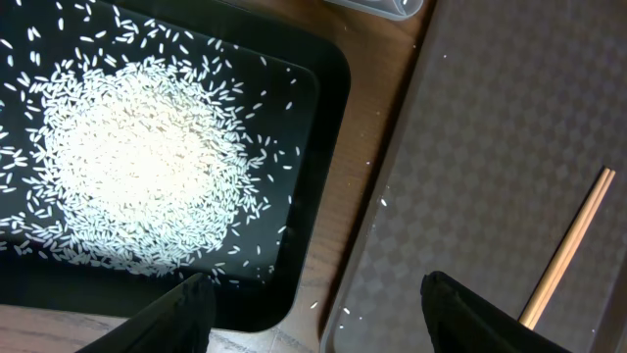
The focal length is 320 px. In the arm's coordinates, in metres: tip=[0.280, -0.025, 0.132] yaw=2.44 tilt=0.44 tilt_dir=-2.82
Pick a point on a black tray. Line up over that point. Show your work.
Black tray: at (49, 284)
Spot straight below the gripper: (267, 207)
Offset right in the image ≈ -0.135 m
Offset up in the image ≈ -0.043 m
Image right, in the arm's axes = (cos(yaw), sin(yaw)) = (cos(2.44), sin(2.44)) = (-0.764, 0.645)
Image up, in the arm's axes = (-sin(yaw), cos(yaw)) = (-0.645, -0.764)
Move = offset right × image right + offset up × image up = -0.135 × (-0.764, 0.645) + (-0.043) × (-0.645, -0.764) = (0.131, -0.054) m
New position = tip + move = (0.280, -0.025) + (0.131, -0.054) = (0.411, -0.079) m
Length of the move = √(0.131² + (-0.054)²) = 0.142 m
Lined up already (within 0.02 m)? 0.142 ≥ 0.02, so no
